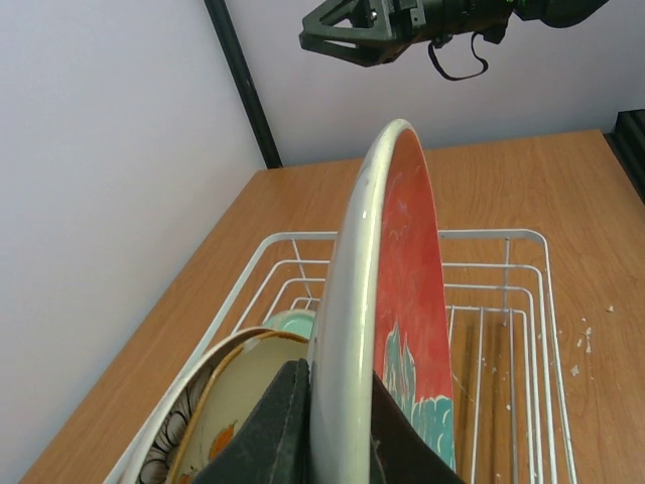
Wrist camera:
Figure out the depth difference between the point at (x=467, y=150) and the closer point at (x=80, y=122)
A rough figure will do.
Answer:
9 inches.
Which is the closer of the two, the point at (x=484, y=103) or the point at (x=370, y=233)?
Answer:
The point at (x=370, y=233).
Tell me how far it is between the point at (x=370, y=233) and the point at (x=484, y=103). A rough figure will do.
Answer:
32 inches.
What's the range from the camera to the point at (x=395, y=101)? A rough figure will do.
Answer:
33 inches.
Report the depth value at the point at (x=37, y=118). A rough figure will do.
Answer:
19 inches.
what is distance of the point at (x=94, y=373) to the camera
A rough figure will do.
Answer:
22 inches.
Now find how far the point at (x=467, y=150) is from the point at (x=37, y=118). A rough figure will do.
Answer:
27 inches.
